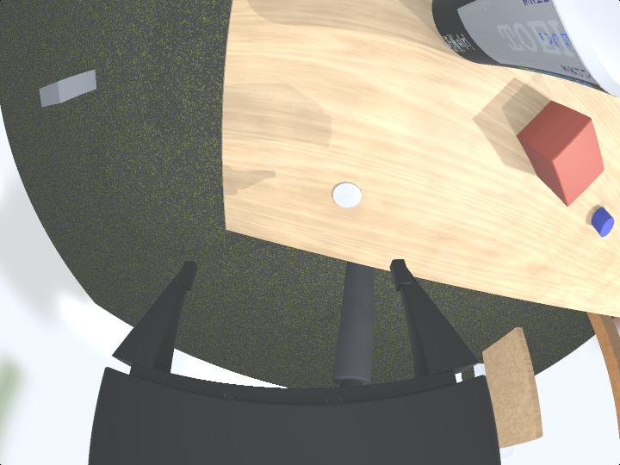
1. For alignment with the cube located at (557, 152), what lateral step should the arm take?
Laterally, the cube located at (557, 152) lies away from the gripper tips by 6.7 inches to the right.
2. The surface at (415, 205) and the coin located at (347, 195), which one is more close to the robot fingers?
Measured against the surface at (415, 205) and the coin located at (347, 195), the gripper tips sit closer to the coin located at (347, 195).
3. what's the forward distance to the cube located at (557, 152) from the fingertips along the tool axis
Along the tool axis, the cube located at (557, 152) sits beyond the tool tip by 1.0 inches.
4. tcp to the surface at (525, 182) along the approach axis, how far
Projected onto the approach axis, the distance from the fingertips to the surface at (525, 182) comes to 2.6 inches.
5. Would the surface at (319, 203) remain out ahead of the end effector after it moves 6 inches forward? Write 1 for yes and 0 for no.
0
